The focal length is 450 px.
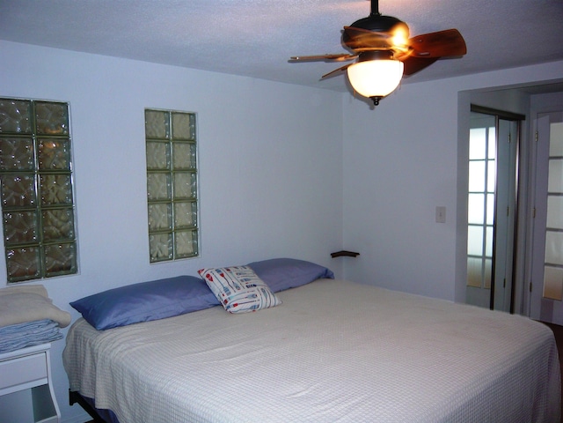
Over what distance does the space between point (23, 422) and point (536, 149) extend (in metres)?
4.54

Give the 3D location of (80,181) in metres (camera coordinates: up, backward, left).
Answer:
(0.17, -2.56, 1.15)

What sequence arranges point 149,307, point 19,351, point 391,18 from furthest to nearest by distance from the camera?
1. point 149,307
2. point 19,351
3. point 391,18

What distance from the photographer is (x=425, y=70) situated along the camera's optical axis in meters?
3.07

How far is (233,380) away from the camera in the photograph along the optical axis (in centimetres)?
174

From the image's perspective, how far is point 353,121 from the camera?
402cm

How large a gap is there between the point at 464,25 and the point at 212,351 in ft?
6.32

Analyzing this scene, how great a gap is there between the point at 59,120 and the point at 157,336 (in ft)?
4.37

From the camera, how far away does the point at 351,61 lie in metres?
2.88

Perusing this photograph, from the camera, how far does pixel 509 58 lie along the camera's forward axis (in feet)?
9.20

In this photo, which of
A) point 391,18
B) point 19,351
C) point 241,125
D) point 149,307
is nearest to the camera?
point 391,18

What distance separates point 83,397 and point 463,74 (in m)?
3.24

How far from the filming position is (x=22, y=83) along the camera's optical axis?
2.35 m

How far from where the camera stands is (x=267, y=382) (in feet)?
5.59

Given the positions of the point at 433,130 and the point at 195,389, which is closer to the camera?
the point at 195,389

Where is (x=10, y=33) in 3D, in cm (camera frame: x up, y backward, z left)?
(86, -215, 131)

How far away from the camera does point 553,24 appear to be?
212 cm

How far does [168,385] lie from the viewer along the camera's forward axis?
176 cm

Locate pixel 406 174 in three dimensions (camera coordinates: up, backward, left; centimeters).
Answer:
(30, -368, -103)

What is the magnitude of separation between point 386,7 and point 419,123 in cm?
184

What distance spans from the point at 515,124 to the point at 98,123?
3707mm

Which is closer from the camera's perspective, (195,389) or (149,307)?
(195,389)
